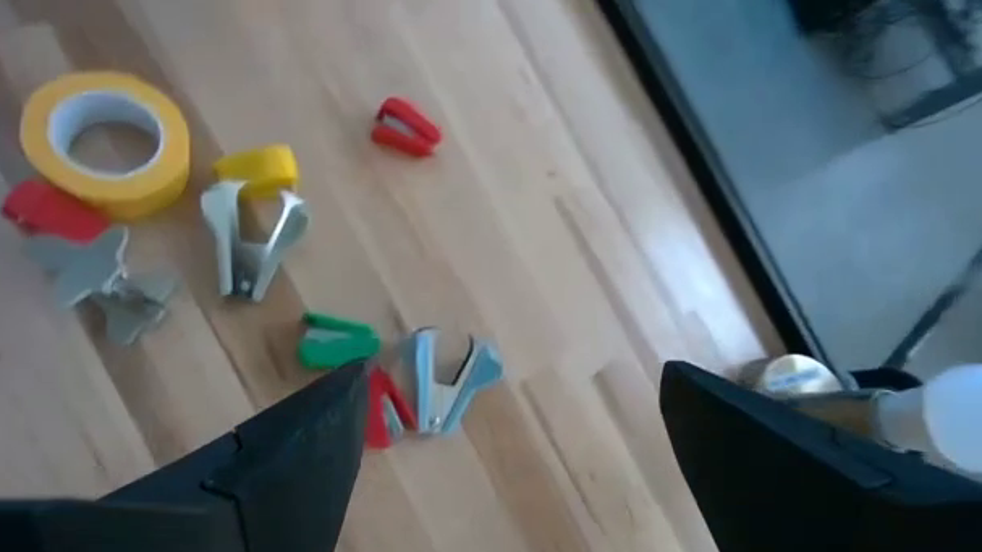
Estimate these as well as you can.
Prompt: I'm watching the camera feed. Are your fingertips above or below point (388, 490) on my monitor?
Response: The fingertips appear above point (388, 490) in the shot.

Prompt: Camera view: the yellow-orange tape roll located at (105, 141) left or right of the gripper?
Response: I'm going with left.

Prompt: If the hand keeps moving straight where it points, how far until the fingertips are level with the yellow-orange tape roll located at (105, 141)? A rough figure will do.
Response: Close to 16 centimeters.

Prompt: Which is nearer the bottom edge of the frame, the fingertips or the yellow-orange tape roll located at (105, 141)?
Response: The fingertips are nearer the bottom of the frame than the yellow-orange tape roll located at (105, 141).

